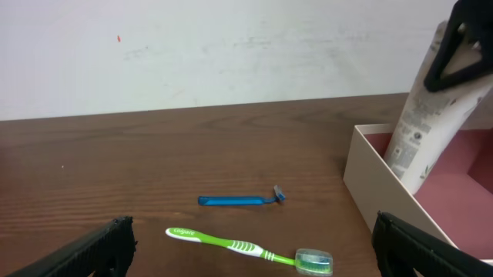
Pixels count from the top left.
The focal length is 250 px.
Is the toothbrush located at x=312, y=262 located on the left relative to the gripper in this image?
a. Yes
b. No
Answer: b.
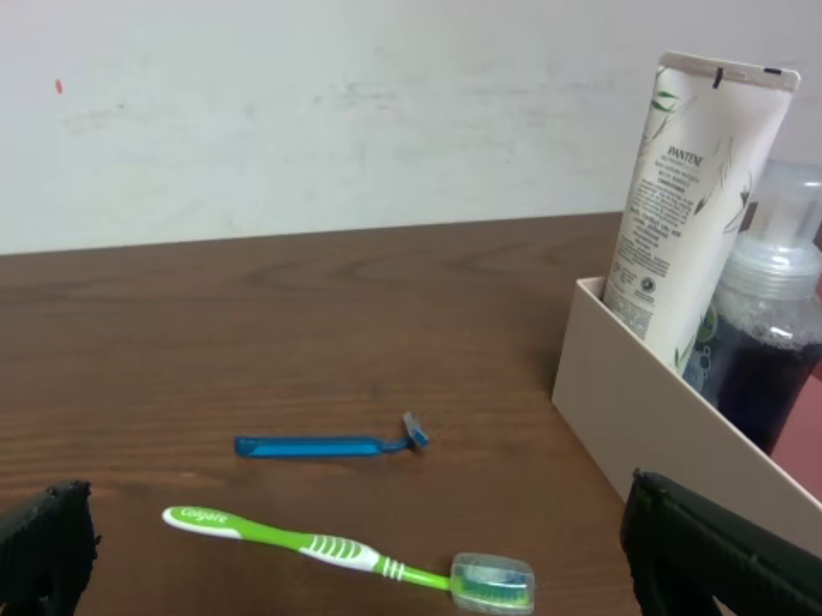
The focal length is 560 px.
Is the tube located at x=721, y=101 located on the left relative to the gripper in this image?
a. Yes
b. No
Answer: b.
